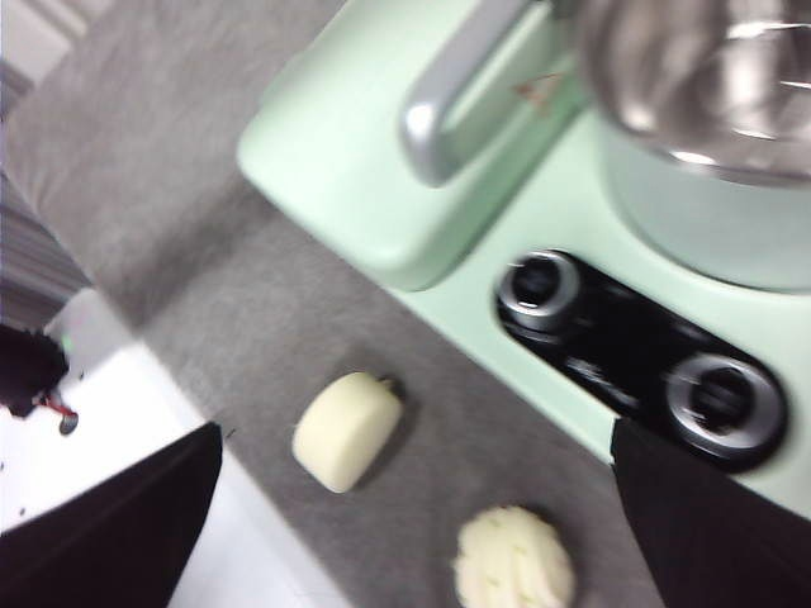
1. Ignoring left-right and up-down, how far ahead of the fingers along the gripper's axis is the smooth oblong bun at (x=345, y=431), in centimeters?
15.6 centimeters along the approach axis.
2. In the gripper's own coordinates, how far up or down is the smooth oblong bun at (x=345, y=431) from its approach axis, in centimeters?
It's 10.3 centimeters down in the gripper's frame.
